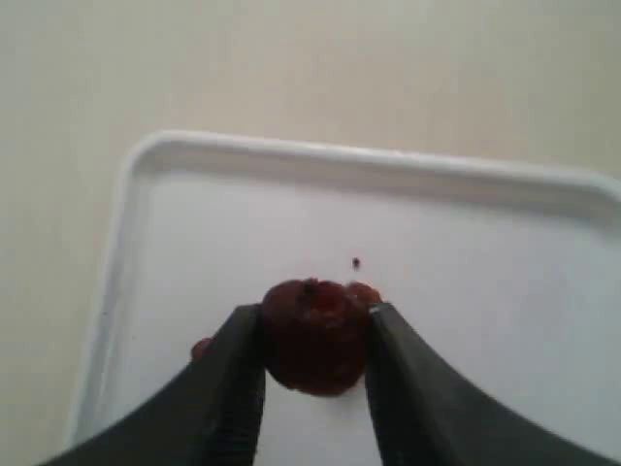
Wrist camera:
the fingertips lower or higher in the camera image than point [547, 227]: lower
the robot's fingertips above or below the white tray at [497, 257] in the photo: below
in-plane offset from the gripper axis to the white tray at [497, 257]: 0.09 metres right and 0.03 metres down
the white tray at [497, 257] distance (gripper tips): 0.15 metres
